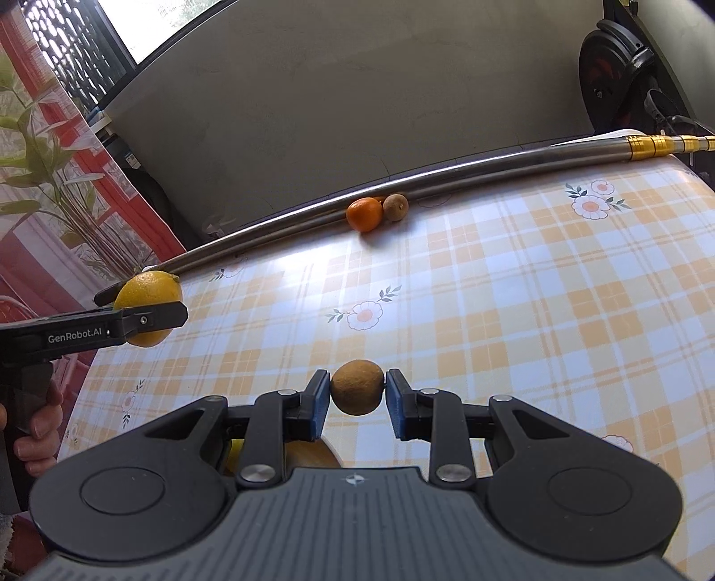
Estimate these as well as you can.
Point <224, 392> is farther from the camera than the small brown fruit at <356, 387> by 158 mm.
Point <224, 392> and the small brown fruit at <356, 387> are 207 mm apart.
Looking through the camera, point <238, 224> is about 1653 mm away.
Behind point <304, 302>, at a greater camera distance, sits point <245, 261>, by 101 mm.
The real-world distance between point <638, 281> and point <135, 98> is approximately 1792 mm.
